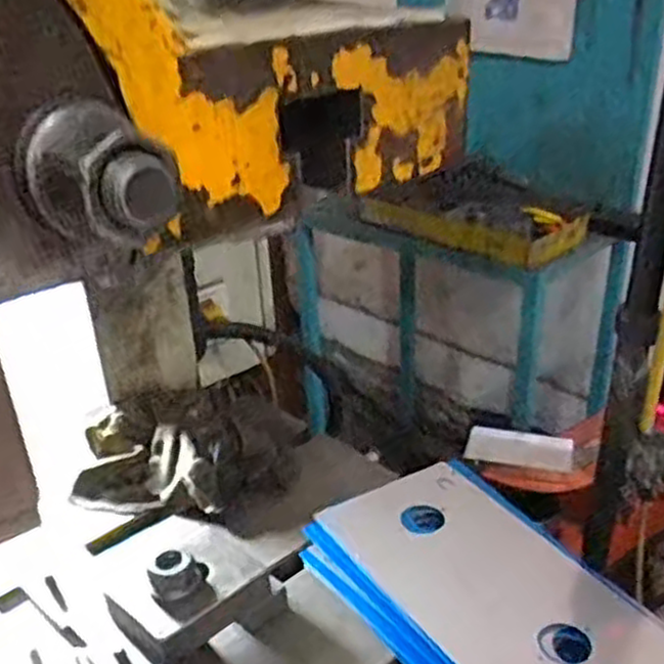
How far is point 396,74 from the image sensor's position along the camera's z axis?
320 mm

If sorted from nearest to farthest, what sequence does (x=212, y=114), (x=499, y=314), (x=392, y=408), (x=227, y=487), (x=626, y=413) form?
1. (x=212, y=114)
2. (x=626, y=413)
3. (x=227, y=487)
4. (x=499, y=314)
5. (x=392, y=408)

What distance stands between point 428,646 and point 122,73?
17.88 inches

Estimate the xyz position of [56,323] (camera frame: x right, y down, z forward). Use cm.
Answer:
(-28.5, -0.5, 85.6)

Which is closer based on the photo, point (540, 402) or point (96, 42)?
point (96, 42)

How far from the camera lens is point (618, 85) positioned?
4.993 ft

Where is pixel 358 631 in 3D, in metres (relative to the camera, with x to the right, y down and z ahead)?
(0.021, 0.239, 0.607)

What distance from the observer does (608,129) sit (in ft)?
5.18

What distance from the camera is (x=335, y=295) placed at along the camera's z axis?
2660 millimetres

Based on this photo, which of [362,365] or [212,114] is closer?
[212,114]

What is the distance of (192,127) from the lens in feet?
0.87

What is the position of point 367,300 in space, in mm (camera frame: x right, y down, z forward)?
(123, -98, 2614)

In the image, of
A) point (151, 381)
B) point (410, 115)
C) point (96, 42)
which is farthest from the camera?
point (151, 381)

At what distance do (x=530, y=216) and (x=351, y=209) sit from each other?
35.2 cm

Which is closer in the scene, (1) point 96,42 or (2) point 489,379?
(1) point 96,42

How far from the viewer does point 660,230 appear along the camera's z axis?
0.60 meters

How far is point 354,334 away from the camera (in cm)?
267.7

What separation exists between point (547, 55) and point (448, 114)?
1.39 m

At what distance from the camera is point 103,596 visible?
59.6cm

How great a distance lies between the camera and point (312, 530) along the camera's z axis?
68.3 cm

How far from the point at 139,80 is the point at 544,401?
1.96 m

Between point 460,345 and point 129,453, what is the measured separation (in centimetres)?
153.4

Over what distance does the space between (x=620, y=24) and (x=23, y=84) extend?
1472 mm
